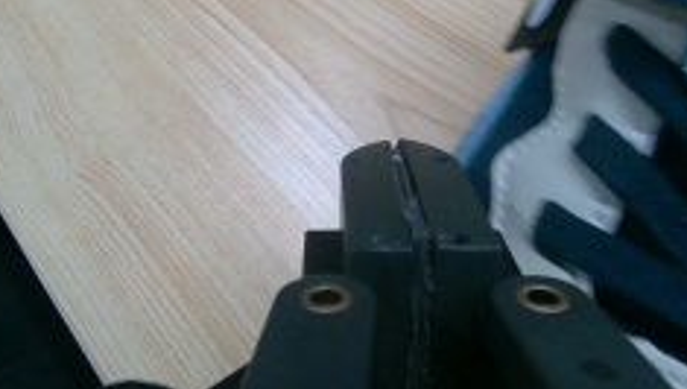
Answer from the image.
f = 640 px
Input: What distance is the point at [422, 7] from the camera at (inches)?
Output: 7.7 in from the camera.
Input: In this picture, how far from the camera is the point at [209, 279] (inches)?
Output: Roughly 6.2 in from the viewpoint.
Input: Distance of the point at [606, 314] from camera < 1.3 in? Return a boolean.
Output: False
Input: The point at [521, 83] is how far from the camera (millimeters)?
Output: Approximately 112 mm.
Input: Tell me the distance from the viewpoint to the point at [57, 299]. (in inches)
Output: It's roughly 6.3 in from the lens.
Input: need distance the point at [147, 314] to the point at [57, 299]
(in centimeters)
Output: approx 2.5 cm
